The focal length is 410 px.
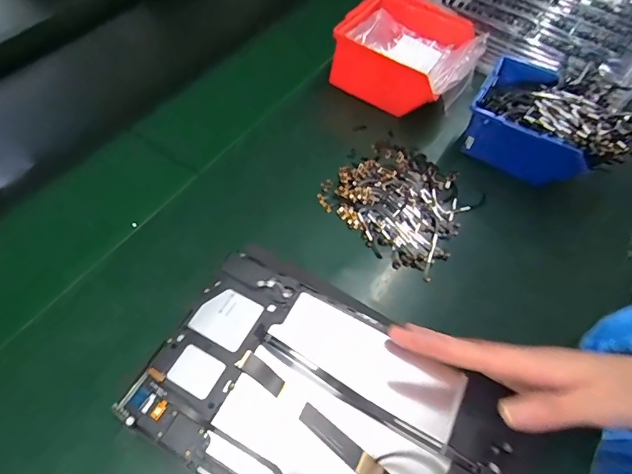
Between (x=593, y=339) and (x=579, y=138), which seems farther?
(x=579, y=138)

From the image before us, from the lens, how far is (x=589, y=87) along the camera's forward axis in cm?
44.9

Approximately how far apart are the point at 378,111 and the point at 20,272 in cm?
41.2

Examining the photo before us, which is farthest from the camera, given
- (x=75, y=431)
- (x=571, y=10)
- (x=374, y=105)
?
(x=571, y=10)

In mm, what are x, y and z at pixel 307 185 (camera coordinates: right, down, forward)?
(-11, -52, 427)

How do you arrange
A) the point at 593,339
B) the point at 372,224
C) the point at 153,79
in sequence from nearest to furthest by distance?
the point at 593,339
the point at 372,224
the point at 153,79

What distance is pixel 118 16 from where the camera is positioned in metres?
1.068

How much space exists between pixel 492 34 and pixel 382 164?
0.706 feet

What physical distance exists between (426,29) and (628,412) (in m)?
0.432

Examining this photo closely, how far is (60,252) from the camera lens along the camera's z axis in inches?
14.82

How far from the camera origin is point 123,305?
366 millimetres

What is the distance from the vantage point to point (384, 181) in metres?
0.434

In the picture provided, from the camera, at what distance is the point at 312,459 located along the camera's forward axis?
0.258m

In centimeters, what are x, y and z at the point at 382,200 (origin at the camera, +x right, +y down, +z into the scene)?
(6.3, -3.5, 41.8)

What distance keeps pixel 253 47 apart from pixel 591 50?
2.723 feet

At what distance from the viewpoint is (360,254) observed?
387 millimetres

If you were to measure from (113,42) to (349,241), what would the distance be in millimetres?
1057

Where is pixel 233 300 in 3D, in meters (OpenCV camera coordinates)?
(-0.065, 0.049, 0.313)

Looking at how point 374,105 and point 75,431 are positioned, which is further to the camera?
point 374,105

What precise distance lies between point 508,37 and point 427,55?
92mm

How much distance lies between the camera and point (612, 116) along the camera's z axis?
1.403 feet

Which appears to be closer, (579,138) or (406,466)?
(406,466)

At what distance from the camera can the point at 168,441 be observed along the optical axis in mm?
248
